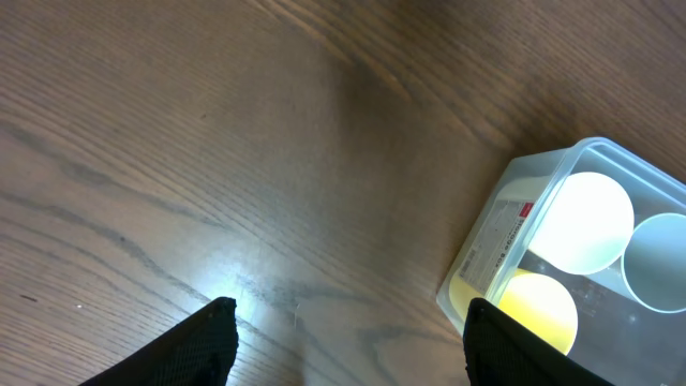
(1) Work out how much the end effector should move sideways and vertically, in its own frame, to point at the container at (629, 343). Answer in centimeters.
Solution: Right 29.8 cm, down 22.8 cm.
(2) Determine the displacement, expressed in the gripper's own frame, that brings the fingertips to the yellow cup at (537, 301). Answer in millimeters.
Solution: Right 143 mm, down 112 mm, forward 124 mm.
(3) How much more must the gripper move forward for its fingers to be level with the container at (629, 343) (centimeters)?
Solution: About 18.5 cm.
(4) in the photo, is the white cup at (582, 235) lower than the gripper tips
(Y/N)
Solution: N.
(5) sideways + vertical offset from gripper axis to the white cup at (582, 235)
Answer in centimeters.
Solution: Right 17.5 cm, down 6.7 cm.
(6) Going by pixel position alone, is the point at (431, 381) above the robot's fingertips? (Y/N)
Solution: N.
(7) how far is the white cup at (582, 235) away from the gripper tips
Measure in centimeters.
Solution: About 23.7 cm.
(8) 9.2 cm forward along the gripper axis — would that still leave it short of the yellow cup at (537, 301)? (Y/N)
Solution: Y.
